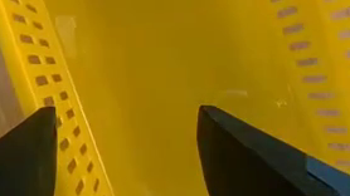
<question>Compare the depth of the spot at x=220, y=123 and the yellow basket near x=212, y=41. Which is farther?</question>
<answer>The yellow basket near x=212, y=41</answer>
<question>depth of the spot at x=71, y=103</question>
<answer>154mm</answer>
<question>Roughly how far is the yellow basket near x=212, y=41 from the spot at x=342, y=140 in the actual scene?</question>
<answer>64mm</answer>
<question>Need the closer of the spot at x=316, y=54 and the spot at x=223, y=157 to the camera.</question>
<answer>The spot at x=223, y=157</answer>
<question>What's the camera depth reading for the spot at x=38, y=165?</question>
<answer>77mm</answer>
